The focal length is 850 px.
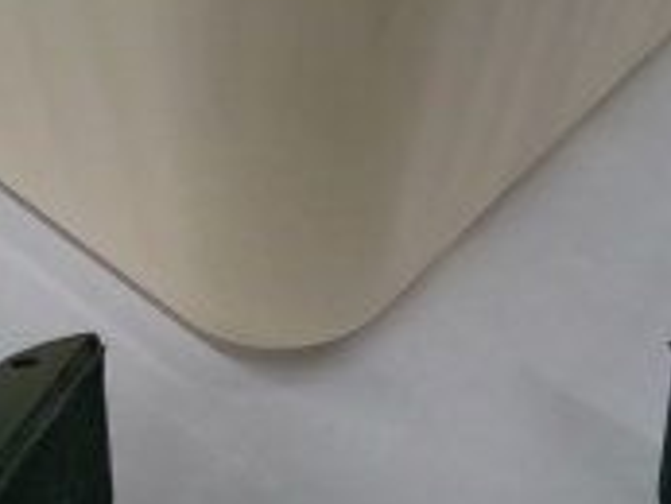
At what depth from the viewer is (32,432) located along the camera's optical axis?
0.072 metres

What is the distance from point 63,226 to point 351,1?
3.09 inches

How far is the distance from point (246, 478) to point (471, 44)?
0.069 meters

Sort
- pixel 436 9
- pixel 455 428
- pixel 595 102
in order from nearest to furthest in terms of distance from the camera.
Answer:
1. pixel 436 9
2. pixel 455 428
3. pixel 595 102

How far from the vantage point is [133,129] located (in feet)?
0.346

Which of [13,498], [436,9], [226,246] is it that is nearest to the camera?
[13,498]

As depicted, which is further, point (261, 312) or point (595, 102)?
point (595, 102)

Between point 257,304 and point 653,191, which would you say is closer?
point 257,304

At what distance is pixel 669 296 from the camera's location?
160mm

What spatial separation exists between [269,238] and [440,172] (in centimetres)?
2.8

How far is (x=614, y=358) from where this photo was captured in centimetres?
14.9

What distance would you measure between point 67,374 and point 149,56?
3.6 centimetres

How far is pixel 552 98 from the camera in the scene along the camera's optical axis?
151mm

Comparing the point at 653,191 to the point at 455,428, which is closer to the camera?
the point at 455,428

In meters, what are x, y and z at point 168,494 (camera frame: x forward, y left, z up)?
(0.121, 0.025, -0.036)

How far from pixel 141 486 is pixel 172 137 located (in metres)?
0.053

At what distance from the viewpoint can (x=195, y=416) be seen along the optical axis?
0.428 feet

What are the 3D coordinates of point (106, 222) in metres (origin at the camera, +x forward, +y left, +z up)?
(0.130, 0.035, 0.004)

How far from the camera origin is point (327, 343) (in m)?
0.143

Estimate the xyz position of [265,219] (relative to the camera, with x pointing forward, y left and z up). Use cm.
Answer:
(10.6, 0.9, 0.4)

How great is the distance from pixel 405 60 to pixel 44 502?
5.9 centimetres

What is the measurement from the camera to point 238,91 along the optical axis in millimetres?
92

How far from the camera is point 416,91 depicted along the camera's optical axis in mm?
99
